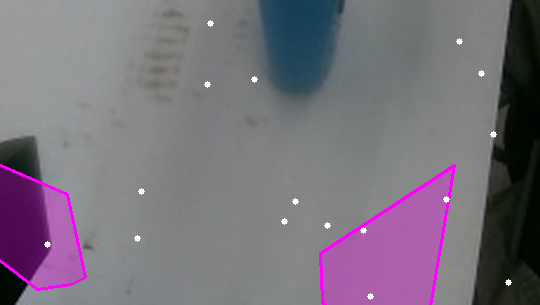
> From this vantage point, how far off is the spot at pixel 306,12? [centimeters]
The depth is 24.5 centimetres.
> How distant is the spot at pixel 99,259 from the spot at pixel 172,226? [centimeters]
Best guess: 5.6 centimetres.
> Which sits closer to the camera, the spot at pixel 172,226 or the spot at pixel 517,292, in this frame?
The spot at pixel 172,226 is nearer the lens.
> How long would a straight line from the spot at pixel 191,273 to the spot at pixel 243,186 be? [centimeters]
Roughly 6.9 centimetres in a straight line.
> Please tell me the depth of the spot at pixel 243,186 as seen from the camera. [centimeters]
Somewhere near 35.5 centimetres.
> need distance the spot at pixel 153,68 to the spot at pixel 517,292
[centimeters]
About 35.7 centimetres apart.
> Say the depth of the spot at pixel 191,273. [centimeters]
It's about 34.5 centimetres away.
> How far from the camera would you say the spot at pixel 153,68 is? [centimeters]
I'd say 37.3 centimetres.
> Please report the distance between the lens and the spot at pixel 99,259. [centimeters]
About 34.9 centimetres from the camera.
